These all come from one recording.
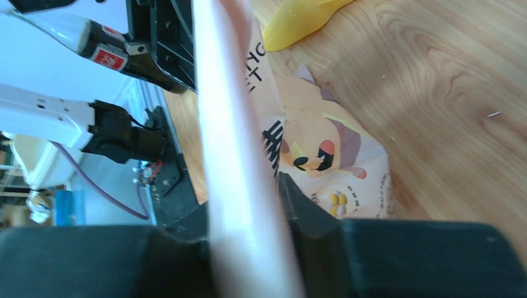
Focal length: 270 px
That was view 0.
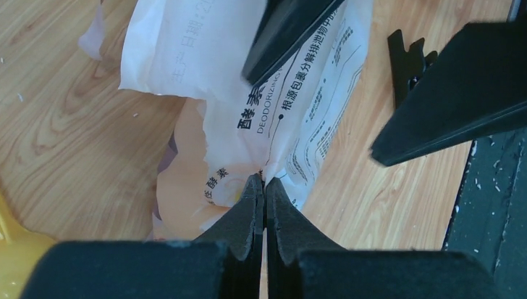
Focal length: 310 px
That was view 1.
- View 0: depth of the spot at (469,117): 23.3 centimetres
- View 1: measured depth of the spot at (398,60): 35.1 centimetres
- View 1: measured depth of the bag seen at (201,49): 16.8 centimetres
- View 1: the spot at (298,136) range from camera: 14.7 centimetres
